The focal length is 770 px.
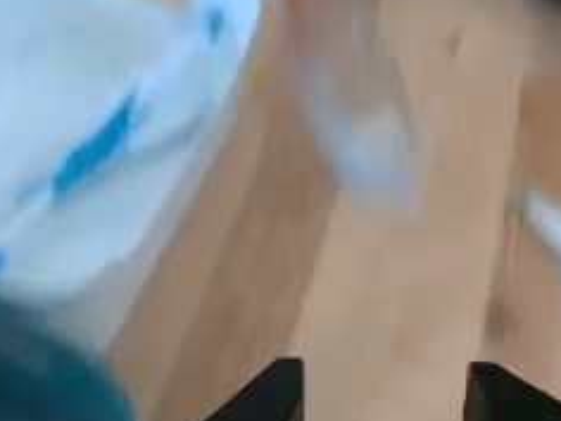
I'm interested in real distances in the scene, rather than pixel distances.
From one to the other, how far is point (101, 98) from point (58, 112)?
0.024 metres

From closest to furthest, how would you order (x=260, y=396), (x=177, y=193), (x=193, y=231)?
(x=260, y=396)
(x=177, y=193)
(x=193, y=231)

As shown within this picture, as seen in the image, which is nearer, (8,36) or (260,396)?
(260,396)

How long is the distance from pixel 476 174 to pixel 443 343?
0.371ft

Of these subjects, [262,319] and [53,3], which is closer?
[262,319]

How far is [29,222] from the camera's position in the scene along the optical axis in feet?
1.187

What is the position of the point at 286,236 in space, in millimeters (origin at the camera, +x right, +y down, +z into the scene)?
(3, 14, 390)

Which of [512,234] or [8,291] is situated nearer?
[8,291]

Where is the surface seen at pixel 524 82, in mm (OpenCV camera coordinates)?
(154, -80, 485)

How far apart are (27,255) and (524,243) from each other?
250 mm

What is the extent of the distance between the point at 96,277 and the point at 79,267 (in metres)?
0.073

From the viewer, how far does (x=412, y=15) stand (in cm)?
50.9

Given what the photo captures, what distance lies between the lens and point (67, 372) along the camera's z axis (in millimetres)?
267

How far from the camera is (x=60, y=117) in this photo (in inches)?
16.13

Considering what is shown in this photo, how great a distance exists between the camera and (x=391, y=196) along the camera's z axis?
16.32 inches

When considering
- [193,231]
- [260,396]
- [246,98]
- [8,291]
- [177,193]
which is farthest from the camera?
[246,98]

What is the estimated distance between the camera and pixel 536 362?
0.363 m

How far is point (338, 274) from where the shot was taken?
38.0cm

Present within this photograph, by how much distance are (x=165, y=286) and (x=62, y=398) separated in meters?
0.091

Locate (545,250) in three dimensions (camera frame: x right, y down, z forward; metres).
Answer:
(0.142, 0.022, 0.405)

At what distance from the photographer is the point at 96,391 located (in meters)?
0.258

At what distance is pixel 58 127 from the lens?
15.94 inches

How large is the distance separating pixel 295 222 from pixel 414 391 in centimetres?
10.5
